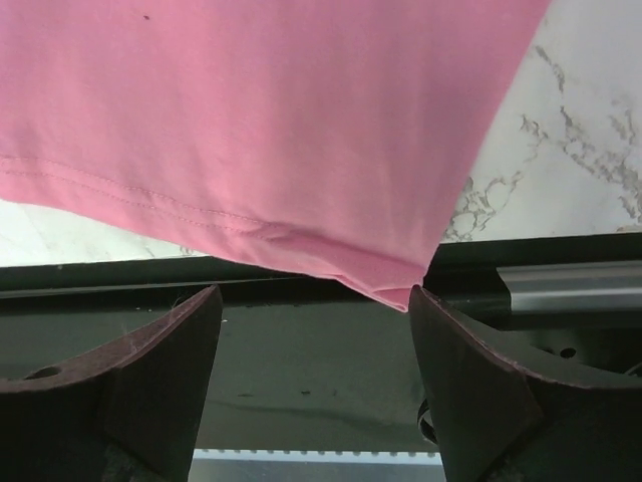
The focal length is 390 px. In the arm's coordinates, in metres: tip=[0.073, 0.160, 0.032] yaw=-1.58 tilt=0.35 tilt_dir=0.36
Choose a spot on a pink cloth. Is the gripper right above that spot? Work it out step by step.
Pink cloth: pixel (302, 136)
Going straight down, the gripper lands at: (320, 266)
Offset right in the picture ≈ -0.007 m
Offset up in the picture ≈ 0.055 m
Picture right, in the arm's axes = (cos(yaw), sin(yaw)) = (cos(-1.58), sin(-1.58)) = (-0.009, -1.000)
Picture up, in the arm's axes = (-sin(yaw), cos(yaw)) = (1.000, -0.009)
Move = offset right × picture right + offset up × picture up = -0.007 × (-0.009, -1.000) + 0.055 × (1.000, -0.009) = (0.055, 0.007) m
Target = tip + move = (0.073, 0.160) + (0.055, 0.007) = (0.128, 0.167) m
Length of the move = √(0.055² + 0.007²) = 0.055 m
Lined up (within 0.02 m)? 0.055 ≥ 0.02, so no
